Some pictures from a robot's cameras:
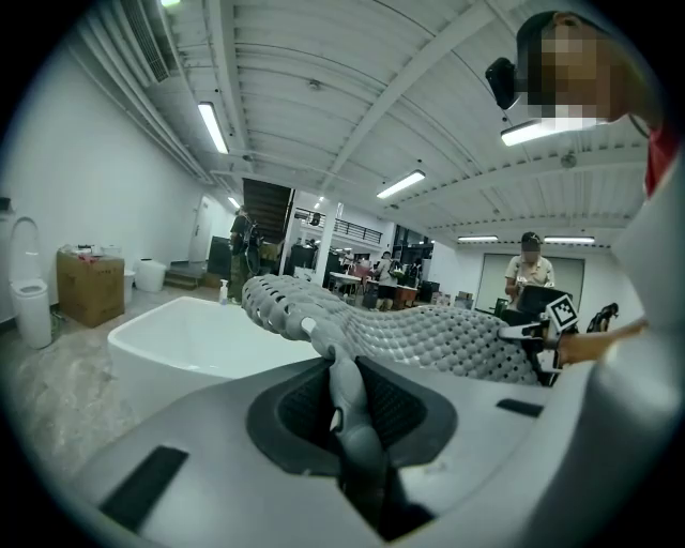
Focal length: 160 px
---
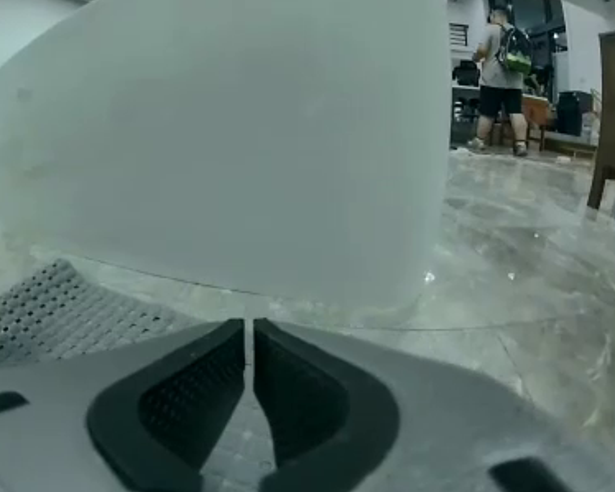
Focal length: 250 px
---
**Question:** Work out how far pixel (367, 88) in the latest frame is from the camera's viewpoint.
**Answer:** 0.9 ft.

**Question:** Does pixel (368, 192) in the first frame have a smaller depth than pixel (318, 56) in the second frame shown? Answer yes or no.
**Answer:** No.

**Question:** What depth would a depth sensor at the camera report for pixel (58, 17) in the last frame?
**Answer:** 4.2 ft.

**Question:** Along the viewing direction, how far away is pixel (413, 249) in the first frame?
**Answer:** 18.3 ft.

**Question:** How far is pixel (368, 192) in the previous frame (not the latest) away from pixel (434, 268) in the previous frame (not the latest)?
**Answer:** 13.4 ft.

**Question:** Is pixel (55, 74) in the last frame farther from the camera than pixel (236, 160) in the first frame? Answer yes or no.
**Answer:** No.

